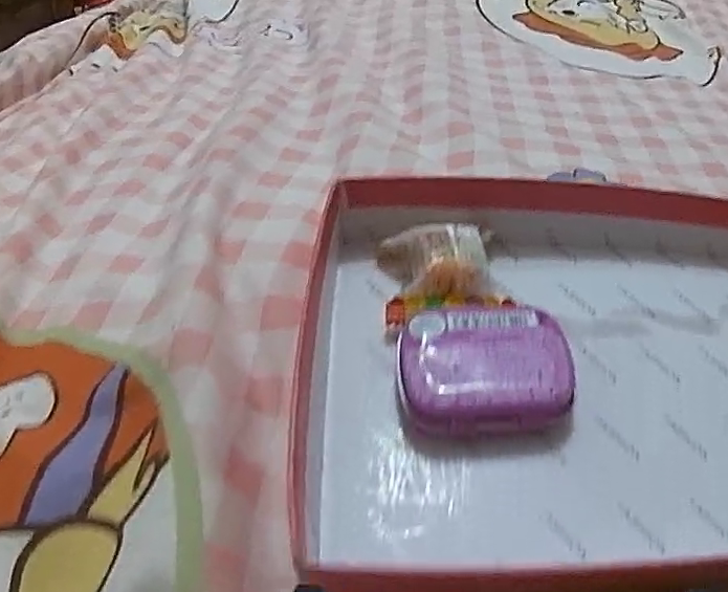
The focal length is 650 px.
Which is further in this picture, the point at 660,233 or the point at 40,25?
the point at 40,25

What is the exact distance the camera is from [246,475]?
0.20 meters

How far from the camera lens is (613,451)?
200 mm

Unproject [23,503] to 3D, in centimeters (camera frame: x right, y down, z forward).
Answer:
(-11.6, 6.0, 18.4)

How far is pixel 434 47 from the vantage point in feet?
1.76

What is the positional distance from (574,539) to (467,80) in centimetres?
40.2

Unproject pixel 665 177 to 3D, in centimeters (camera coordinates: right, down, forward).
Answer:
(18.3, -8.1, 36.6)

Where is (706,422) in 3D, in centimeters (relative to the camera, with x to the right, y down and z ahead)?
(12.4, 4.3, 20.6)

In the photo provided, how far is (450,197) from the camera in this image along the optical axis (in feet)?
0.90

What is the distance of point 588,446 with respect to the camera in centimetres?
20.1

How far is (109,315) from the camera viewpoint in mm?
260

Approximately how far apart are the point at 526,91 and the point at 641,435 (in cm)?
35.5

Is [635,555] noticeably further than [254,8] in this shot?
No

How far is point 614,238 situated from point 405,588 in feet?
0.64

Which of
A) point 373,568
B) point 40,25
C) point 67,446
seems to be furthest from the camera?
point 40,25

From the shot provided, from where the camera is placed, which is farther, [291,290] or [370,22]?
[370,22]

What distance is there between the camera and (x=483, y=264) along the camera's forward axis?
24.1 centimetres

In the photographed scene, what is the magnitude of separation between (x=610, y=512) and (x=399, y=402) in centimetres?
8.0

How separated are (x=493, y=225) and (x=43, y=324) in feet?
0.66

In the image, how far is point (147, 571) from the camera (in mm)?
163

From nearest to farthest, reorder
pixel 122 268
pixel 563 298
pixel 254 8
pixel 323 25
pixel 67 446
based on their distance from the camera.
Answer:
pixel 67 446
pixel 563 298
pixel 122 268
pixel 323 25
pixel 254 8

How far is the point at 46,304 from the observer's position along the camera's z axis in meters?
0.27

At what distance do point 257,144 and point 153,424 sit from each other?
0.687 feet
